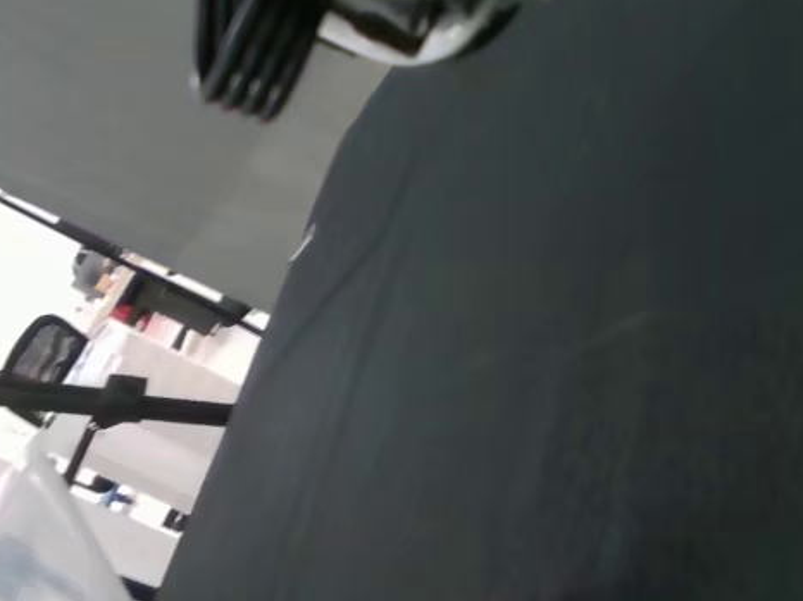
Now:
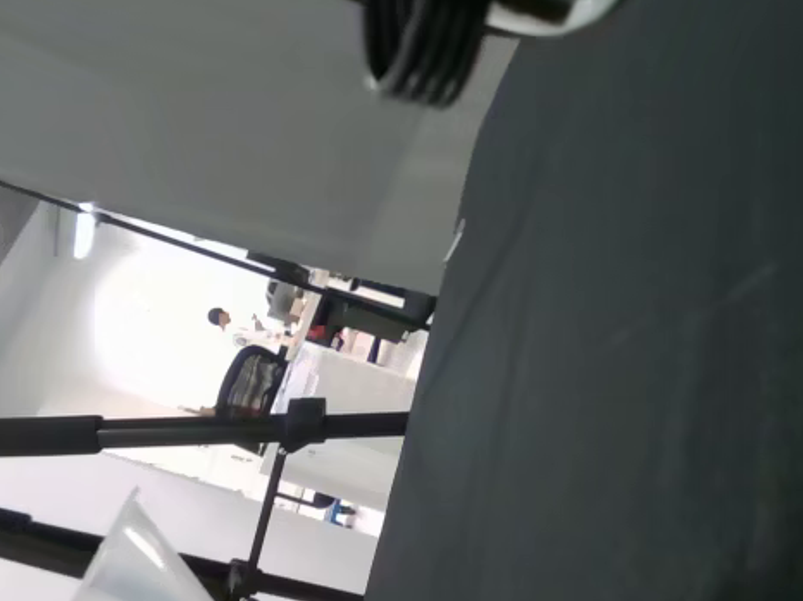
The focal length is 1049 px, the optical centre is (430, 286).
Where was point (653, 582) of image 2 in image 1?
[496, 588]
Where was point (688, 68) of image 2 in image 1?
[579, 118]
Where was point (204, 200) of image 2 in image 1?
[32, 154]
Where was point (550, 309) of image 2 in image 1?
[409, 321]
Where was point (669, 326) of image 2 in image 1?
[536, 353]
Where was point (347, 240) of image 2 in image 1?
[179, 221]
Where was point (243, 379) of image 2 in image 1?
[36, 349]
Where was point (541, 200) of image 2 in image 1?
[409, 216]
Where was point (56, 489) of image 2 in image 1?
out of view
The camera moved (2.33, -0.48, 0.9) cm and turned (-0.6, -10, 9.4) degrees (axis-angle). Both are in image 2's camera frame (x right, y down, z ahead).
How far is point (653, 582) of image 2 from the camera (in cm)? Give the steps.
In image 1: (496, 588)
Lens distortion: small
Without the rotation = (496, 588) rotated by (0.6, 10, -9.4) degrees = (732, 555)
Disparity in x = 732 - 653 = 79 px
Pixels from centre = 732 - 430 = 302 px
Depth = (focal length × move right - pixels from centre × move ahead) / disparity = (1049 × 2.33 - 302 × 0.9) / 79 = (2444.17 - 271.8) / 79 = 2172.37 / 79 = 27.5 cm
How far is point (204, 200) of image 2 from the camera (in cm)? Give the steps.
In image 1: (32, 154)
Lens distortion: small
Without the rotation = (32, 154) rotated by (0.6, 10, -9.4) degrees = (213, 199)
Disparity in x = 213 - 204 = 9 px, too small to triangulate
Depth ≈ 199.5 cm
